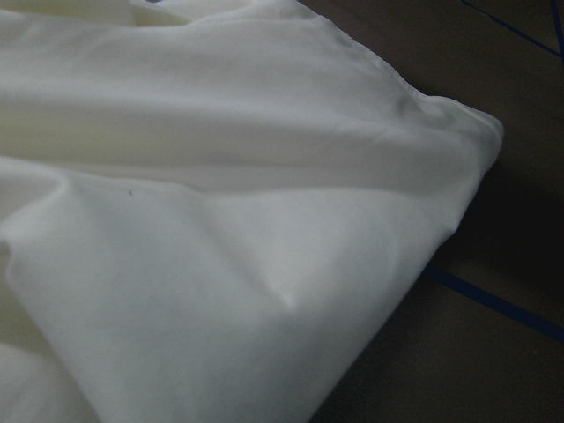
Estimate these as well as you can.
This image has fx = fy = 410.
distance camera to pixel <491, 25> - 0.471 metres.
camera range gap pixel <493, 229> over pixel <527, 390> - 0.063 metres.
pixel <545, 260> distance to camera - 0.276 metres.
